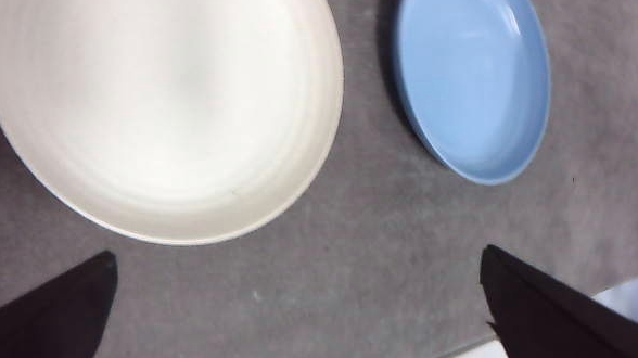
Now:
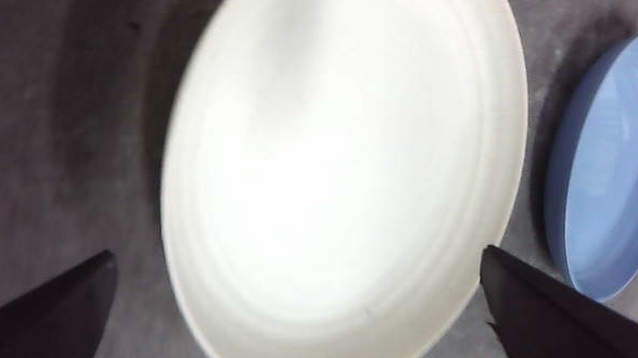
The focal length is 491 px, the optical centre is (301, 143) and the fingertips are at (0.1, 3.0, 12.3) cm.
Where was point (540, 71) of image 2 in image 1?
out of view
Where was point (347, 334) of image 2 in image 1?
[217, 209]
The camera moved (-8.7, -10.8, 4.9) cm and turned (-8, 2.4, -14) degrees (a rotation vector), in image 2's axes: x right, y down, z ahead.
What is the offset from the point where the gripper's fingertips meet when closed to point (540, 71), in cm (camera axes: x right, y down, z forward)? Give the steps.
Same point in image 1: out of view, so can't triangulate
Depth by eye ≈ 31.4 cm
Right of the camera = (x - centre x) · depth / focal length = (540 - 301) · 31.4 / 491 = 15.3 cm
Down from the camera = (y - centre y) · depth / focal length = (71 - 143) · 31.4 / 491 = -4.6 cm
Offset = (right, down, depth) - fingertips = (15.3, -4.6, 31.4) - (0.1, 3.0, 12.3) = (15.2, -7.6, 19.1) cm
Between the fingers? no
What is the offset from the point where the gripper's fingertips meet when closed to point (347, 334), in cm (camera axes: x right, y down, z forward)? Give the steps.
Same point in image 1: (217, 209)
Lens distortion: small
Corrected for the turn = (217, 209) rotated by (8, -2.4, 14) degrees = (191, 116)
Shift in y = 116 - 334 = -218 px
Pixels from centre = 116 - 143 = -27 px
Depth = (focal length · move down - pixels from centre · move ahead) / shift = (491 · (-10.8) - (-27) · 4.9) / (-218) = (-5302.8 - (-132.3)) / (-218) = -5170.5 / (-218) = 23.7 cm
Right of the camera = (x - centre x) · depth / focal length = (347 - 301) · 23.7 / 491 = 2.2 cm
Down from the camera = (y - centre y) · depth / focal length = (334 - 143) · 23.7 / 491 = 9.2 cm
Offset = (right, down, depth) - fingertips = (2.2, 9.2, 23.7) - (0.1, 3.0, 12.3) = (2.1, 6.2, 11.4) cm
Between the fingers? no
